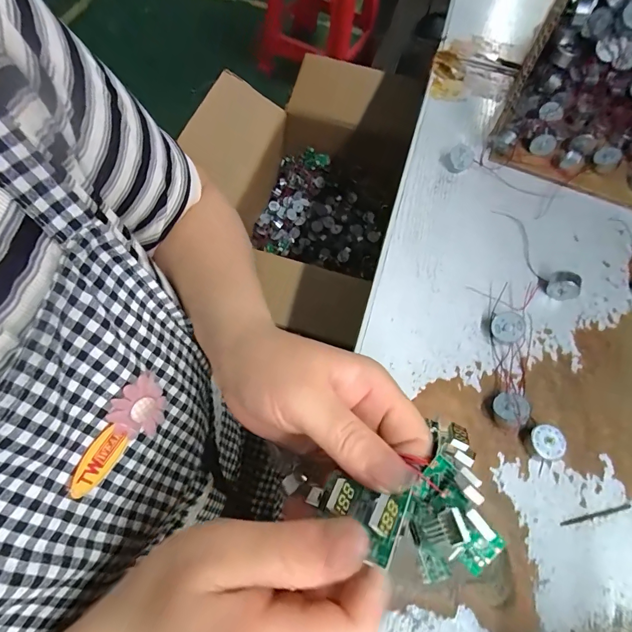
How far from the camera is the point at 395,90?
0.777 m

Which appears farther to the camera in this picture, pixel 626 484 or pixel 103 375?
pixel 626 484

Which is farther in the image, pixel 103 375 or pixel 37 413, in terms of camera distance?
pixel 103 375

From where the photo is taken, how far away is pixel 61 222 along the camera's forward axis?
0.180m

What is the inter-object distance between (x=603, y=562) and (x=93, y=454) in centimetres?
31.6

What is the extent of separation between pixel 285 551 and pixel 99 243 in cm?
17.2

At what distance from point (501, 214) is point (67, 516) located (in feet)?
1.322

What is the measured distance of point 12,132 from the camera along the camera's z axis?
0.528 feet

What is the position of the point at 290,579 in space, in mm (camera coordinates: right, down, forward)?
(-9, 96, 136)

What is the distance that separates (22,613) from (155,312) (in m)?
0.159

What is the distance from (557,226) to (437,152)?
0.468 feet

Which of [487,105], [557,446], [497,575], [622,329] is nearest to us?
[497,575]

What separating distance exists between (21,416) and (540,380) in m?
0.329

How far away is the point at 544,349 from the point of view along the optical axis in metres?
0.303

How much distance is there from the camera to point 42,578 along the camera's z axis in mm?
178

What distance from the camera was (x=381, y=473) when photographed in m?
0.154

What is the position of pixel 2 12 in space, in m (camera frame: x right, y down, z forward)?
(-0.133, -0.129, 0.159)

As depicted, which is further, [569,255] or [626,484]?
[569,255]

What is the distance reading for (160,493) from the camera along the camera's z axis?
0.246 meters

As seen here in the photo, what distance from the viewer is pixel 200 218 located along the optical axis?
30.2 cm

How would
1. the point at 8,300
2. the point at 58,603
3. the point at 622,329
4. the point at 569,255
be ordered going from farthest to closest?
1. the point at 569,255
2. the point at 622,329
3. the point at 58,603
4. the point at 8,300

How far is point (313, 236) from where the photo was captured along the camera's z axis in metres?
0.759

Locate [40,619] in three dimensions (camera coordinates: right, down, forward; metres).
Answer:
(-0.137, 0.151, 0.186)
